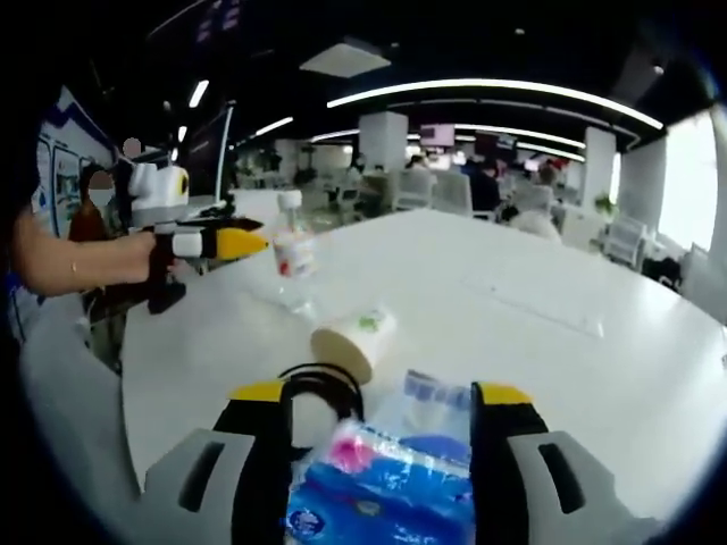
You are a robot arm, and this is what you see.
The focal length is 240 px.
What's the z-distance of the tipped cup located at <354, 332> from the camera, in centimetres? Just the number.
22.2
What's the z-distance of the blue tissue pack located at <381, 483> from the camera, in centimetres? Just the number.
11.4
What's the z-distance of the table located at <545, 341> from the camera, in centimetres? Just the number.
28.1
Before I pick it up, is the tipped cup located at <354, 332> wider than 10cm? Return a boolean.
false
